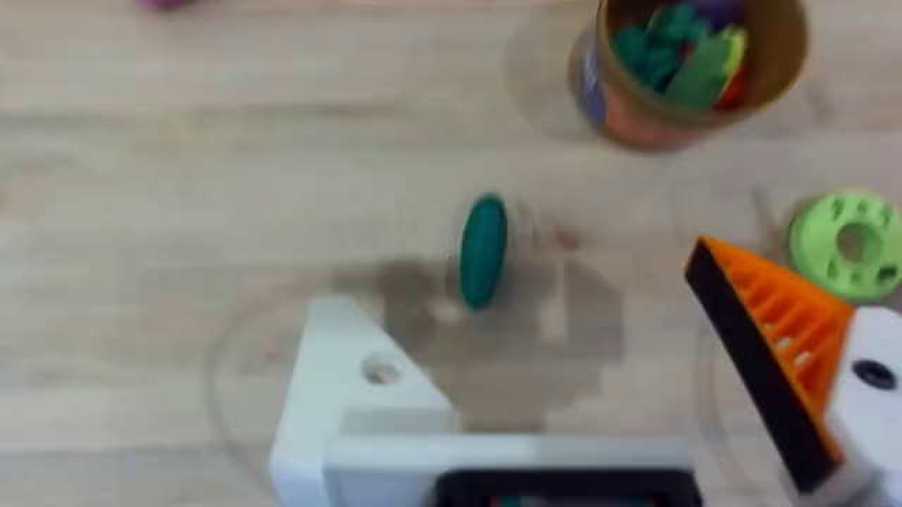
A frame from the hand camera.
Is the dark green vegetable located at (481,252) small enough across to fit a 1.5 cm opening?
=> No
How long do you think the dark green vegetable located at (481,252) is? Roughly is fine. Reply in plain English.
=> It comes to about 9 cm.
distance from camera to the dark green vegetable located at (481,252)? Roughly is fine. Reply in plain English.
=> Depth: 38 cm.
